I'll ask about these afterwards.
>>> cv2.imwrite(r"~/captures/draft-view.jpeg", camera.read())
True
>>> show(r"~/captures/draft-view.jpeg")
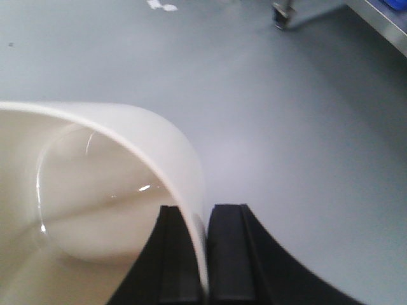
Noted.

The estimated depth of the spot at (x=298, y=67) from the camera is 141.1 centimetres.
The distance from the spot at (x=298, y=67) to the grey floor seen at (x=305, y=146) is 40.9 centimetres.
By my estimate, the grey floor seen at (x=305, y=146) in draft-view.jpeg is 120.1 centimetres from the camera.
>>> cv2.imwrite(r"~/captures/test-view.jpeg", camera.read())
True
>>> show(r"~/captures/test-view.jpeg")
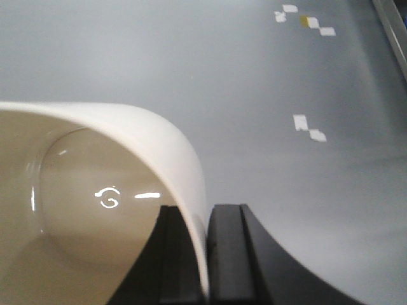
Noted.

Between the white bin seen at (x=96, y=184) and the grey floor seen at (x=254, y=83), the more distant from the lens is the grey floor.
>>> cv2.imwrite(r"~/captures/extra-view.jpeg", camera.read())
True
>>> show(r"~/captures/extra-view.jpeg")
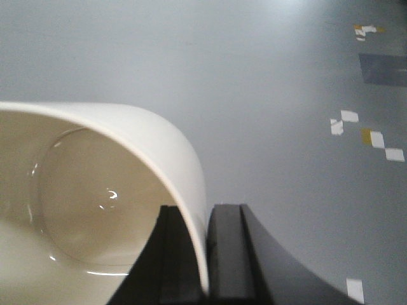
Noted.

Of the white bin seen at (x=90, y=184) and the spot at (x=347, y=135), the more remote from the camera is the spot at (x=347, y=135).
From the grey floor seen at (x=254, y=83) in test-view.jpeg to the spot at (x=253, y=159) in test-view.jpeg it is 34.5 centimetres.
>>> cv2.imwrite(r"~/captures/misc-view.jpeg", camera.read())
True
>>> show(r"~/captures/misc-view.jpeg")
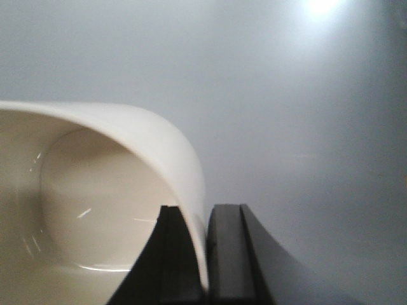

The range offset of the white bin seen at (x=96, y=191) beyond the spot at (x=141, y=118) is 2.2 centimetres.
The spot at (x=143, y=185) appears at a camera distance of 16.0 centimetres.
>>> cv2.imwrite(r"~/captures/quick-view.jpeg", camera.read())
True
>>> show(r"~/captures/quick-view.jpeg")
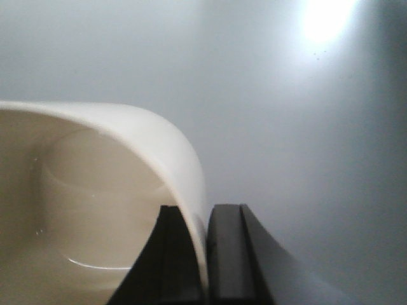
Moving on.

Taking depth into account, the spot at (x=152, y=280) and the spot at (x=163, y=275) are 0.3 centimetres apart.
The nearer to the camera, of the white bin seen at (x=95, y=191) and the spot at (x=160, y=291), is the spot at (x=160, y=291).
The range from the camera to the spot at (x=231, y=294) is 7.3 centimetres.
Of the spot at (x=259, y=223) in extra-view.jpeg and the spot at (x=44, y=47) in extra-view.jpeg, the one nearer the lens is the spot at (x=259, y=223) in extra-view.jpeg.
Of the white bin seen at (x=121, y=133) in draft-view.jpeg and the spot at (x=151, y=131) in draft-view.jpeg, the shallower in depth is the white bin seen at (x=121, y=133) in draft-view.jpeg.
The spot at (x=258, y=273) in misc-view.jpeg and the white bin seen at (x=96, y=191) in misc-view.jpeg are 11.1 centimetres apart.
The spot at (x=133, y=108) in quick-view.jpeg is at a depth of 92.8 centimetres.
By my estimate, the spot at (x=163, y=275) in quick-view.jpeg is 7.7 centimetres from the camera.
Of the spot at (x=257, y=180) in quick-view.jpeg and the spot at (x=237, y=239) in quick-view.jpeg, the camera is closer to the spot at (x=237, y=239) in quick-view.jpeg.
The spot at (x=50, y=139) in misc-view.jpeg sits 15.4 centimetres from the camera.
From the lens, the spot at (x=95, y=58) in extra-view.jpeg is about 141.2 centimetres away.
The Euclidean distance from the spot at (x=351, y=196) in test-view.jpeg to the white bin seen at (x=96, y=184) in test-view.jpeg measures 142.8 centimetres.
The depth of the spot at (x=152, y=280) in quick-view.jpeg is 7.5 centimetres.
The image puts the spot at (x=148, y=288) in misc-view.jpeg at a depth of 7.1 centimetres.
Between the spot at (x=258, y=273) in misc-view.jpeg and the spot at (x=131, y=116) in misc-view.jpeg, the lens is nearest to the spot at (x=258, y=273) in misc-view.jpeg.
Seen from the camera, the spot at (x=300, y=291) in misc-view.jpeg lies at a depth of 6.5 centimetres.
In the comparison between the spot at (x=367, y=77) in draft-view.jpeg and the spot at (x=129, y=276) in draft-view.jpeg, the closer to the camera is the spot at (x=129, y=276) in draft-view.jpeg.
